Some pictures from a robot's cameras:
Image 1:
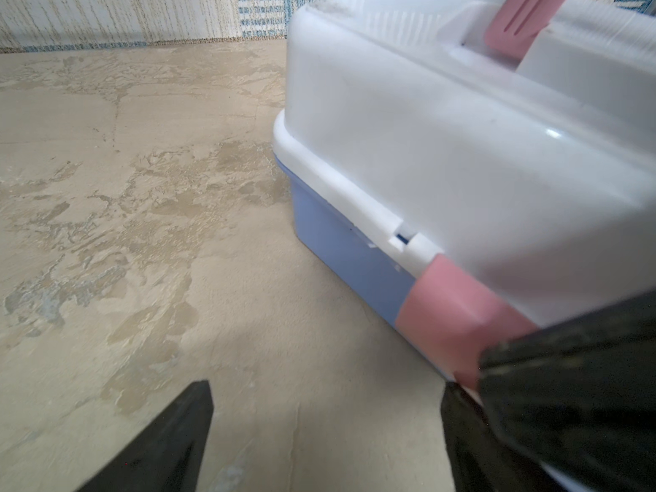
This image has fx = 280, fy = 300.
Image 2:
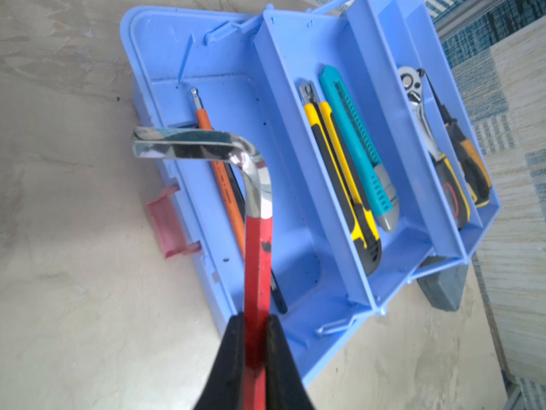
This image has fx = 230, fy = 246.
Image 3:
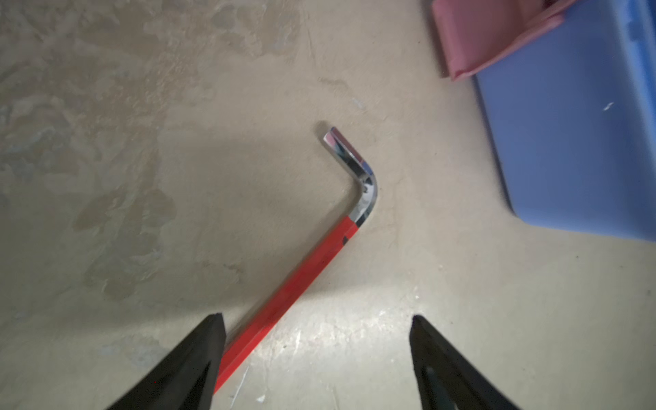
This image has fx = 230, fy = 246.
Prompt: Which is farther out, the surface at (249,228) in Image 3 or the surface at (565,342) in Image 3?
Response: The surface at (565,342) in Image 3.

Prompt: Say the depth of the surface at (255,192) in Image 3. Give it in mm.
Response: 133 mm.

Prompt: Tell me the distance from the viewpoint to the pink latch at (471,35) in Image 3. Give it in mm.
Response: 134 mm.

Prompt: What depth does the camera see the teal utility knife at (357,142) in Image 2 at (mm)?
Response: 220 mm.

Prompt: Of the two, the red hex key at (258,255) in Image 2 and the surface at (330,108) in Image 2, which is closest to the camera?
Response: The red hex key at (258,255) in Image 2.

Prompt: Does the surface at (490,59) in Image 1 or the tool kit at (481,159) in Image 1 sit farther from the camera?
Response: The surface at (490,59) in Image 1.

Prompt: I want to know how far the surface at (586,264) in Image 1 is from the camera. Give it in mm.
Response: 73 mm.

